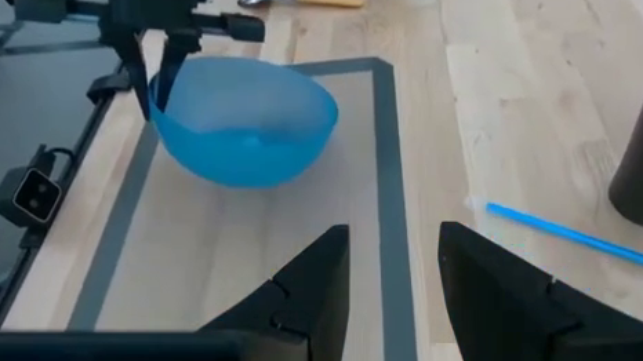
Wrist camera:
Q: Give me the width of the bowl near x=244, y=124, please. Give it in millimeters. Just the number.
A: 164
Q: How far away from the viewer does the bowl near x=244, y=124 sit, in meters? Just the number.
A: 0.476
